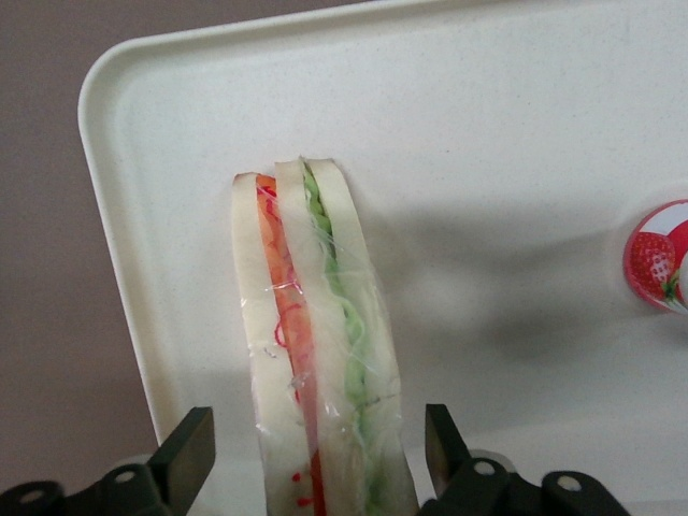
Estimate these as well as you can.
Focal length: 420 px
So how far away from us is the spot at <18, 95> in this picture? About 7.4 inches.
How far does the spot at <366, 145> lie from the point of view of this shot? I'd estimate 7.2 inches.
Guess how far the spot at <142, 402> is from the lens. 8.7 inches.
How far is the spot at <31, 71> from me, looking through this camera? That's 7.3 inches.
Is the spot at <491, 407> or is the spot at <277, 177> the farther one from the camera? The spot at <491, 407> is the farther one.
I'm wondering how far the spot at <142, 402> is from the spot at <277, 177>. Somewhere around 5.7 inches.
In this picture, how far from the camera is the spot at <667, 75>? Approximately 6.6 inches.
How much distance lies between the spot at <18, 95> and the spot at <491, 407>, point to point? My estimate is 10.5 inches.
